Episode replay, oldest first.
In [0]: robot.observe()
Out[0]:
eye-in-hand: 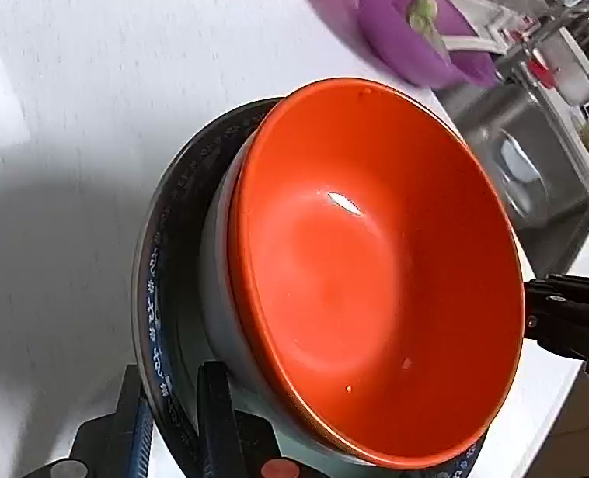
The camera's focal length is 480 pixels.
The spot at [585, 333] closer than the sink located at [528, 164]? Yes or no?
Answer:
Yes.
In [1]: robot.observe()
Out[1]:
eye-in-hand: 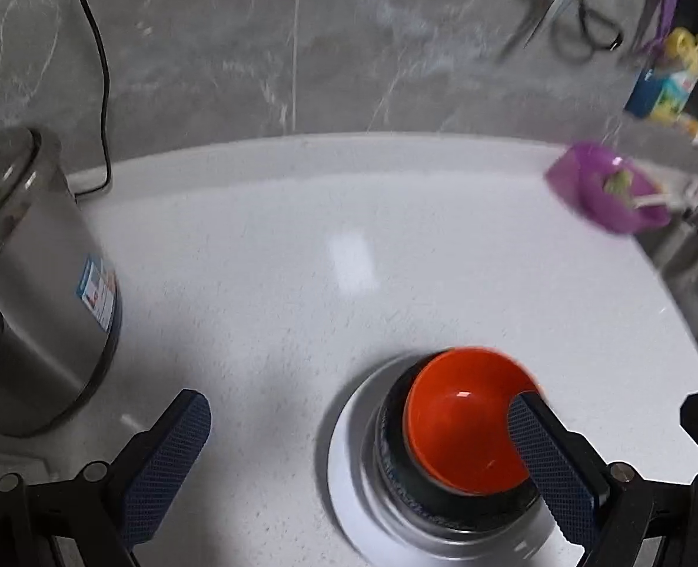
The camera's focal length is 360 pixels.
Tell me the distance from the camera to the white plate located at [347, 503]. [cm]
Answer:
About 24.9 cm.
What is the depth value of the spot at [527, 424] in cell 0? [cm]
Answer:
About 46.4 cm.
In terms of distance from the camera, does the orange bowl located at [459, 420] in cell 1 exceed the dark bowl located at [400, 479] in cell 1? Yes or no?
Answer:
Yes.
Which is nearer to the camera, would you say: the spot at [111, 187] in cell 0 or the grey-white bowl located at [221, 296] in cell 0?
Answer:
The grey-white bowl located at [221, 296] in cell 0.
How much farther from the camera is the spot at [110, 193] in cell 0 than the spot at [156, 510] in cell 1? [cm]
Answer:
22.4 cm.
